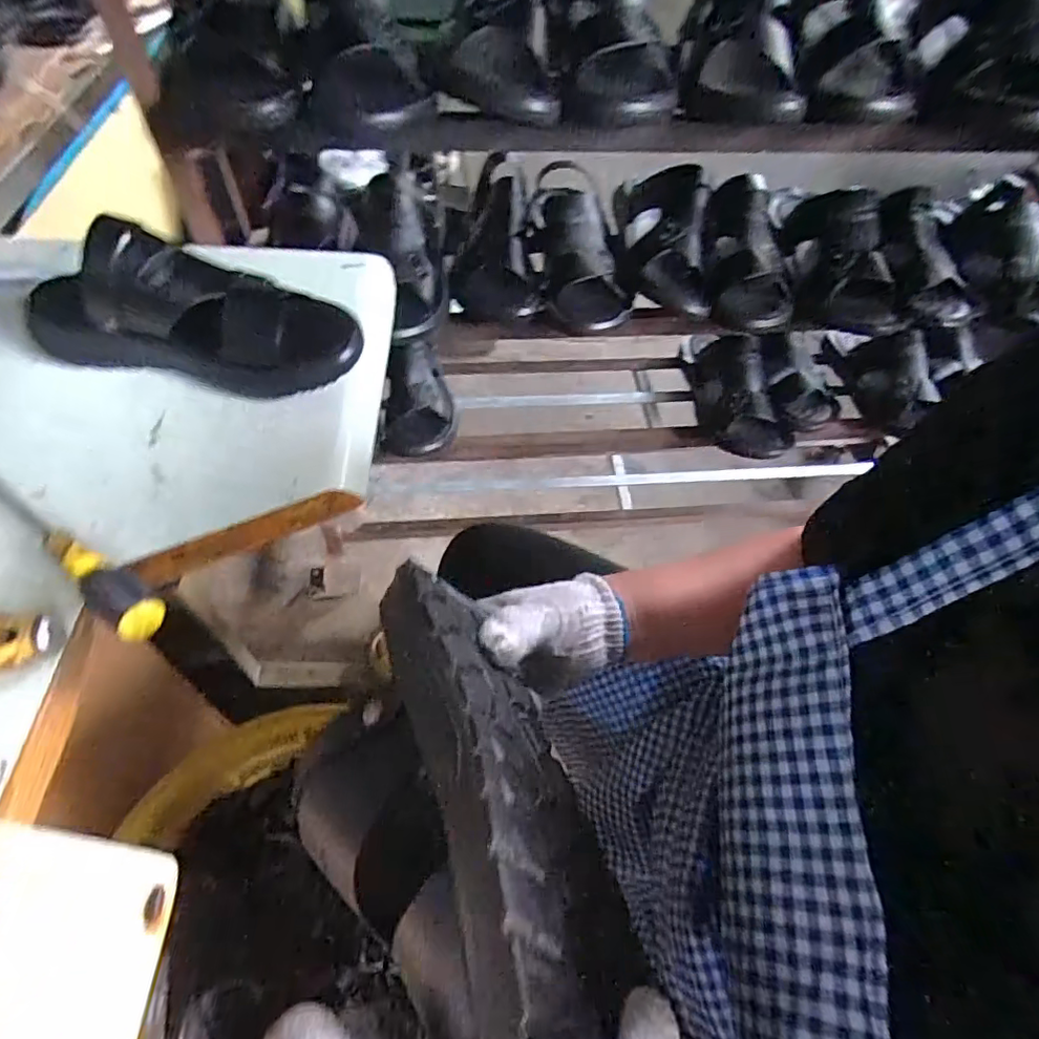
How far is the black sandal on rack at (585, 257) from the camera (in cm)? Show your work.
Edge pixels: (546, 165), (599, 333)
Physical span ≈ 21.7 cm
Apparent span = √((599 - 546)² + (333 - 165)²) = 176 px
Focal length ≈ 590 px
Distance from the camera = focal length · physical span / apparent span = 590 · 21.7 / 176 = 72.7 cm
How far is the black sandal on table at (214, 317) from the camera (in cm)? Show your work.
Edge pixels: (54, 277), (323, 386)
Physical span ≈ 23.2 cm
Apparent span = √((323 - 54)² + (386 - 277)²) = 290 px
Distance from the camera = focal length · physical span / apparent span = 590 · 23.2 / 290 = 47.2 cm
